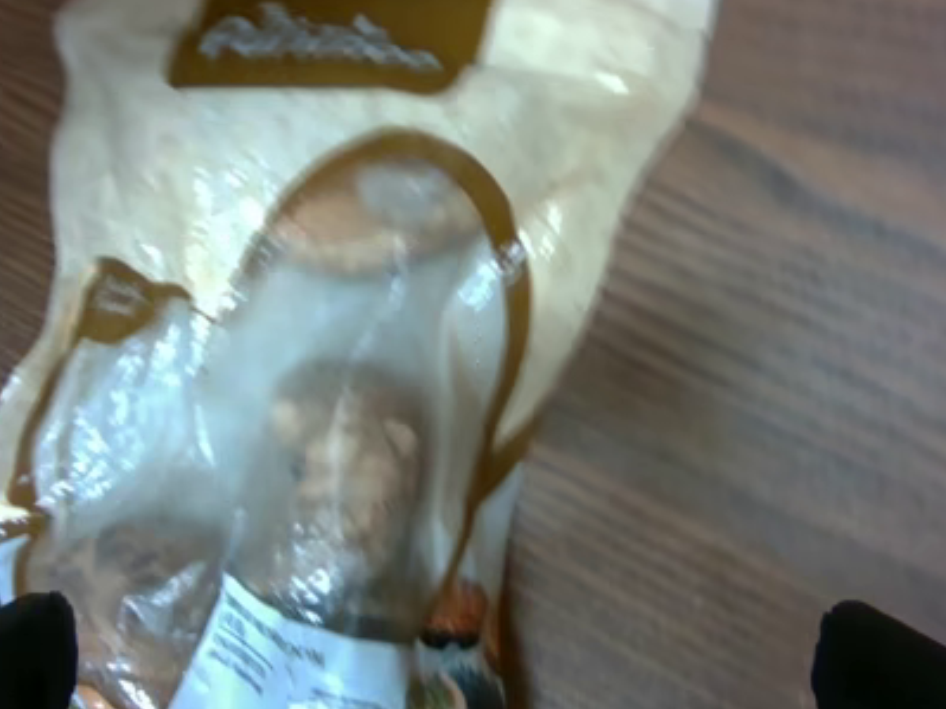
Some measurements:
Input: If the gripper were to line up with the beige PanTree pouch, would it shift left or right?
Output: That's left.
Input: What is the projected distance from the fingertips to the beige PanTree pouch along the approach direction, in cm?
Output: Looks like 8.7 cm.
